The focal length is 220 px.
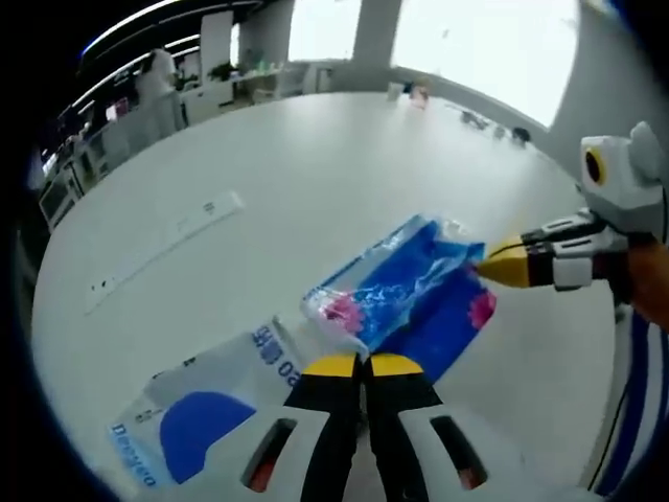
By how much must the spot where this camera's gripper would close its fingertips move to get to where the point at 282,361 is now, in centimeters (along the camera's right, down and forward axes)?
(-4.6, 1.8, 0.6)

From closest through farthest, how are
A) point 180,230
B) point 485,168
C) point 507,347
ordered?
point 507,347 < point 180,230 < point 485,168

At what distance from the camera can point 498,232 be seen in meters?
0.275

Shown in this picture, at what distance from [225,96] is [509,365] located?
18.673 ft

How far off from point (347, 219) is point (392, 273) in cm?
11.7

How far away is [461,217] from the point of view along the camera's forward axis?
283mm

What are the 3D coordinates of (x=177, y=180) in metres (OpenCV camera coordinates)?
(-0.318, -0.138, 0.283)

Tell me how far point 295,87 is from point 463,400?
284.2 cm

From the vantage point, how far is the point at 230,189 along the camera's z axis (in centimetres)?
26.9

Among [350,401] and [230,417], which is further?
[230,417]

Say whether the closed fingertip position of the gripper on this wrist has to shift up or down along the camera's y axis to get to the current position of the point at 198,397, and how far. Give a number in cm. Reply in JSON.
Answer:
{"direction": "down", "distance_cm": 4.9}

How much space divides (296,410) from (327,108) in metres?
0.729

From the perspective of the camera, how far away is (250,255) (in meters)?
0.204

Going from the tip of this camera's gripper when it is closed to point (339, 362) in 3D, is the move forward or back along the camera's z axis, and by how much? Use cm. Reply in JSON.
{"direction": "back", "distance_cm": 2.7}

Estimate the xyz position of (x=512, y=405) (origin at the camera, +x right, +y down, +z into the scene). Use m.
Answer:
(0.143, 0.134, 0.130)

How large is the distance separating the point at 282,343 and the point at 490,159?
24.91 inches

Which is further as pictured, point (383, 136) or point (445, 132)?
point (445, 132)

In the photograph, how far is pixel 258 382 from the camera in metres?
0.125

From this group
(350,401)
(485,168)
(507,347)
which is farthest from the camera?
(485,168)

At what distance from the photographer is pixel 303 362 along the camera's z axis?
0.427 feet

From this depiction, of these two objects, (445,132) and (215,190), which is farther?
(445,132)

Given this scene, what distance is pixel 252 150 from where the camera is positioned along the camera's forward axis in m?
0.352

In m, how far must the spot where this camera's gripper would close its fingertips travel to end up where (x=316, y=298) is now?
0.038

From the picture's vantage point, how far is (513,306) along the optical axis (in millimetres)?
198

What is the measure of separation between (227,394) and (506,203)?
47.6 cm

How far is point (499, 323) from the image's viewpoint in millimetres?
184

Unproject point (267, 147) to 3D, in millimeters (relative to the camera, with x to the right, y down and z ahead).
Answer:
(-166, -206, 357)
